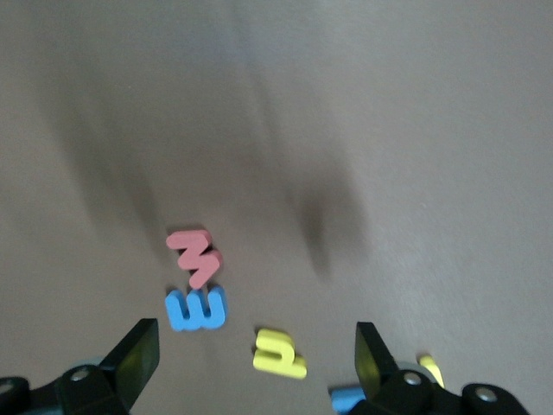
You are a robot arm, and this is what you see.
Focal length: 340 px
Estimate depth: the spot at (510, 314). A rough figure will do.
In this image, the depth of the spot at (510, 314) is roughly 19 cm.
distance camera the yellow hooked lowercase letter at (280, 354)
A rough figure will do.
Looking through the camera, the yellow hooked lowercase letter at (280, 354) is about 21 cm away.
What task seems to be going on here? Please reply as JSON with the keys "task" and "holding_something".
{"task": "probably picking up or arranging colourful letter-shaped pieces on a grey surface", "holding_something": false}
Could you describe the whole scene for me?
Several colourful letter-like pieces in pink, blue and yellow lie on a plain grey surface, with some of them partly hidden along the bottom. Two black gripper fingers with visible screws reach in from the bottom corners. Soft, blurry shadows fall across the upper part of the surface.
